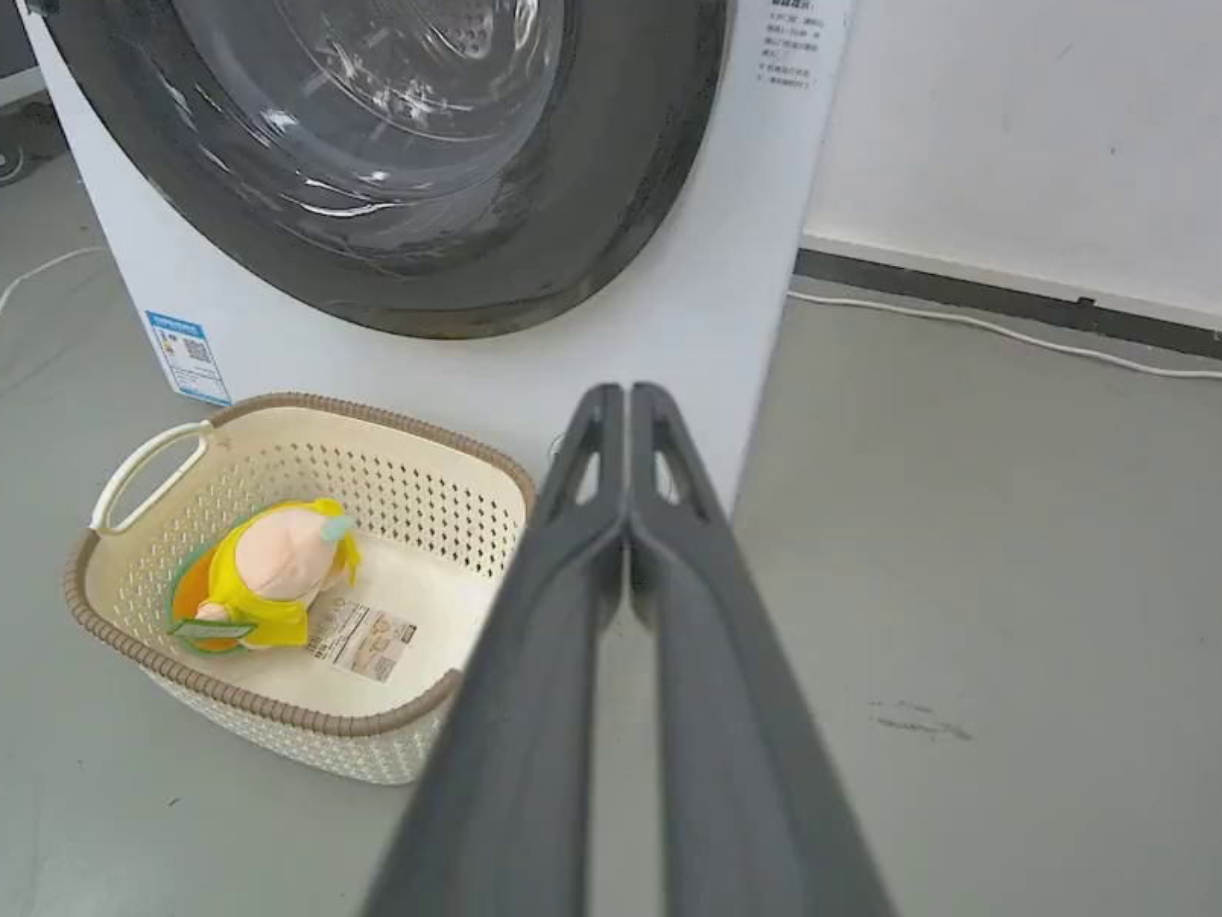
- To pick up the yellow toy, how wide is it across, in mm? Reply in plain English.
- The yellow toy: about 99 mm.
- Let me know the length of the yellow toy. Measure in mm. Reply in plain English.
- It measures roughly 141 mm.
